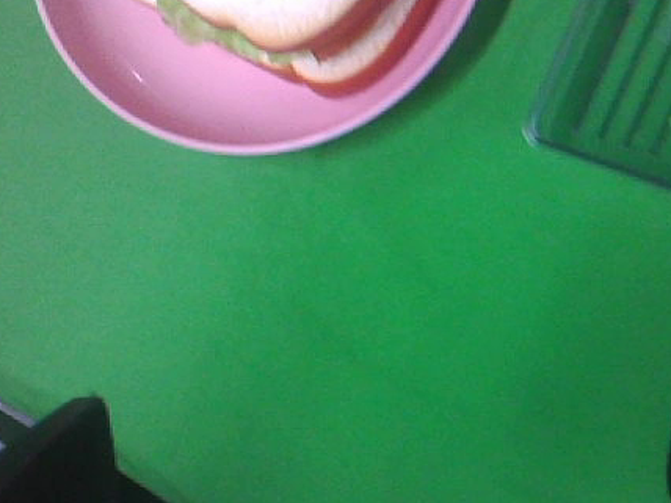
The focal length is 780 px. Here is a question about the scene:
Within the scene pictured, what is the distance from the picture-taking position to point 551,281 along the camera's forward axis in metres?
0.33

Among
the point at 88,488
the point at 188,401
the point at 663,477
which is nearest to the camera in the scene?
the point at 88,488

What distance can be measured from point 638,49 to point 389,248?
13.4 cm

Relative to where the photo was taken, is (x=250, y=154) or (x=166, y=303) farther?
(x=166, y=303)

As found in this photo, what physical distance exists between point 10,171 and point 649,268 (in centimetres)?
30.3

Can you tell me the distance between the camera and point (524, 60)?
331mm

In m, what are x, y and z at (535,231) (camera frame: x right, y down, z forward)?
(0.085, -0.009, 0.330)

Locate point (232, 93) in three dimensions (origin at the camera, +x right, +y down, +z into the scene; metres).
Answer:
(-0.046, -0.072, 0.358)

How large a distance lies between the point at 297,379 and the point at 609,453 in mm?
138

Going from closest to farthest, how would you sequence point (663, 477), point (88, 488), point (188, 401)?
point (88, 488) < point (663, 477) < point (188, 401)

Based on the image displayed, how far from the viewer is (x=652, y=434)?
12.52 inches

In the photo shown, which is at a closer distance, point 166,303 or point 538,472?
point 538,472

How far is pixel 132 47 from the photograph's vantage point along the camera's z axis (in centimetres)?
36.6

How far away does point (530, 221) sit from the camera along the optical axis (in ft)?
1.09

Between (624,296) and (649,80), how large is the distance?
9.0 centimetres

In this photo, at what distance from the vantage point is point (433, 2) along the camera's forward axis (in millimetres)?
320

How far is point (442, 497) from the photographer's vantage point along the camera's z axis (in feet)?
1.12

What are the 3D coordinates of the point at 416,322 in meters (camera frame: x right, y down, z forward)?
(0.036, 0.031, 0.344)

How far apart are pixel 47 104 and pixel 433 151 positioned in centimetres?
19.2

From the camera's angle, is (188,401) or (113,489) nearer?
(113,489)

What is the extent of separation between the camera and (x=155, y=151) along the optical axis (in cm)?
37.7

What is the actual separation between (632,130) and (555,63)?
0.04 m

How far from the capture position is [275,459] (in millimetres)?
362
